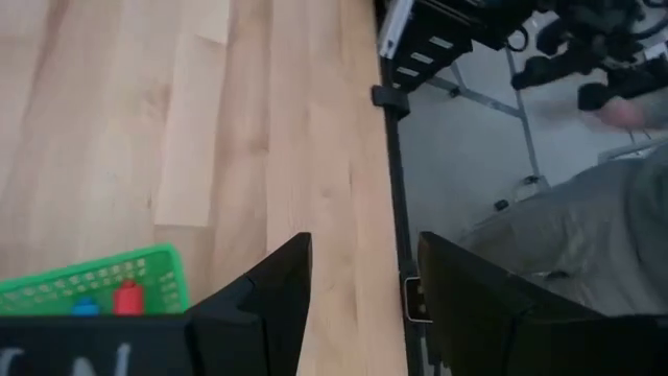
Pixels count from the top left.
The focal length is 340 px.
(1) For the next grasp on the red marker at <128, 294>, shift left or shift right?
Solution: Left, that's it.
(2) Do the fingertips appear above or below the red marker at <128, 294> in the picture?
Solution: The fingertips appear above the red marker at <128, 294> in the picture.
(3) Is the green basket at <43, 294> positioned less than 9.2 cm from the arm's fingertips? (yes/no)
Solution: No
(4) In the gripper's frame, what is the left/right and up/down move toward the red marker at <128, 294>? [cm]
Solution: The gripper should go 15.4 cm to the left and 9.0 cm down.
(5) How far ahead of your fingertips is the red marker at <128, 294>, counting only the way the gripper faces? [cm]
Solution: Looks like 9.6 cm.
